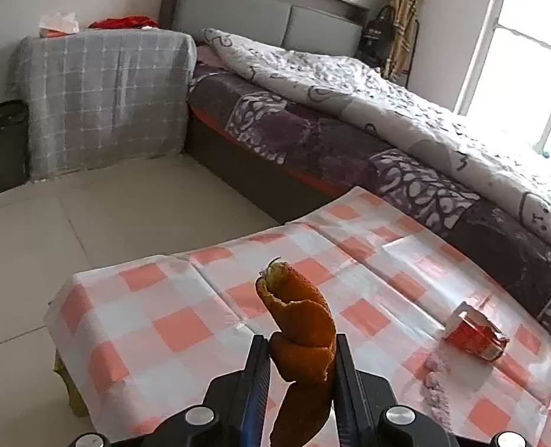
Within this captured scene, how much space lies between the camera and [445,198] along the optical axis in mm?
745

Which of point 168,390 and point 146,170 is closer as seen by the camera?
point 168,390

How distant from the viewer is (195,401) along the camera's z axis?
0.327 metres

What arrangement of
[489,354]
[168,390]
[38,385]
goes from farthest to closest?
[38,385]
[489,354]
[168,390]

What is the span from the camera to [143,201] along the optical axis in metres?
1.135

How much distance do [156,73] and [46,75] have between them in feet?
1.391

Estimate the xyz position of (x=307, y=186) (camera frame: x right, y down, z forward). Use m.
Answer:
(0.088, -0.102, 0.993)

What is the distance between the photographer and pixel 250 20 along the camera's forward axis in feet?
5.664

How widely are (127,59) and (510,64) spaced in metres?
2.561

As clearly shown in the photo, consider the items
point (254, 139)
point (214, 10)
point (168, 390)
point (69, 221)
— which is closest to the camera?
point (168, 390)

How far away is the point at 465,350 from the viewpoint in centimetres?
44.6

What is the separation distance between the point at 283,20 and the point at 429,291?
72.86 inches

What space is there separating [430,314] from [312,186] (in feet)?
1.770

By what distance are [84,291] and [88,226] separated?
0.623 metres

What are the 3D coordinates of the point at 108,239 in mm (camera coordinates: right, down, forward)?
(-462, 35, 934)

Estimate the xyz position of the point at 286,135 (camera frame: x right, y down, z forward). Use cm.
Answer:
(3.0, -25.6, 103.6)

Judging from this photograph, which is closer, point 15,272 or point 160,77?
point 15,272

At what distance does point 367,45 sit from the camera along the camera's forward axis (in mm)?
2357

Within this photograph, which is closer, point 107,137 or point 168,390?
point 168,390

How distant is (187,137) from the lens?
1.465 m

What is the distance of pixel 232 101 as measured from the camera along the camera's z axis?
1206mm

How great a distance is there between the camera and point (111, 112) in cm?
120.3

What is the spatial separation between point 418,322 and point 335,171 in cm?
50.7
